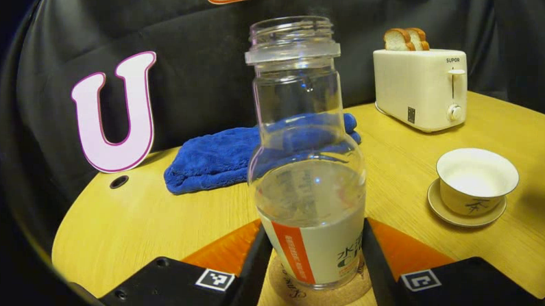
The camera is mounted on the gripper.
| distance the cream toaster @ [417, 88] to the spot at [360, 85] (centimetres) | 23.5 |
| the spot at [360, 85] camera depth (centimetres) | 50.6 |
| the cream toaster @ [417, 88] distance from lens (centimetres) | 28.5 |
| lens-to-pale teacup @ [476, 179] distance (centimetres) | 14.7 |
